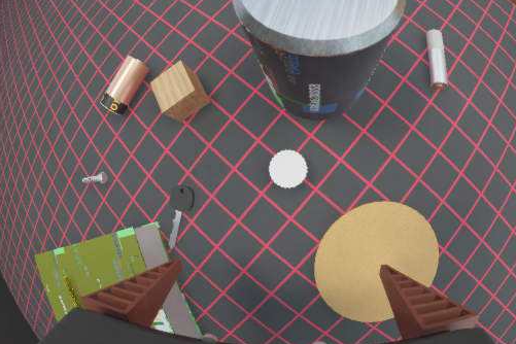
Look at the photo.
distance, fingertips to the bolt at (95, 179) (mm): 198
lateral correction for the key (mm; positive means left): +83
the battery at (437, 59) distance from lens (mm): 176
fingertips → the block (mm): 138
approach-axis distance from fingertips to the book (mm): 24
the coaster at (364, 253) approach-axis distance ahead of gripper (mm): 49
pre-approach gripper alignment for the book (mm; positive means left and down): [+139, +34]
